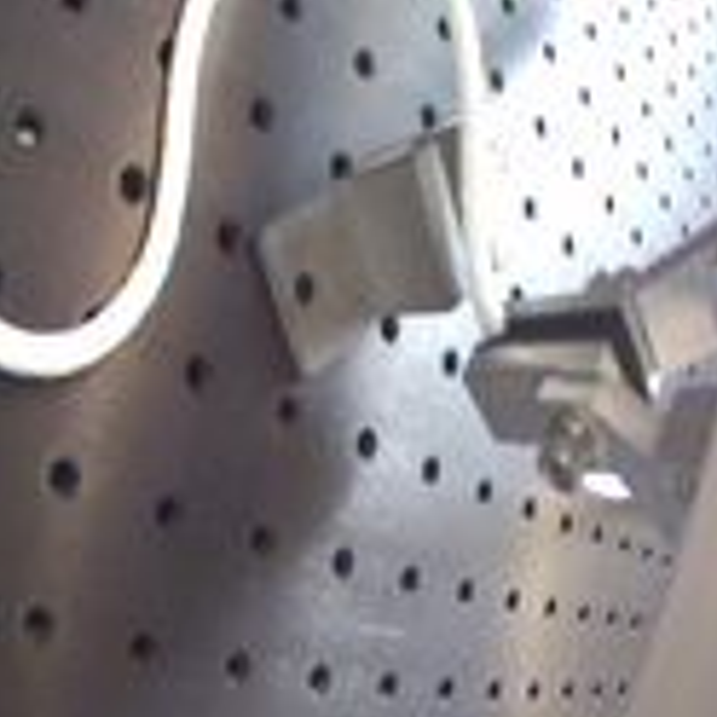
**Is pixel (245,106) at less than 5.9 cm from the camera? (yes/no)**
No

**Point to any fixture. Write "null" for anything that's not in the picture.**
(367,257)

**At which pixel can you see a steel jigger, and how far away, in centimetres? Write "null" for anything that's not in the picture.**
null

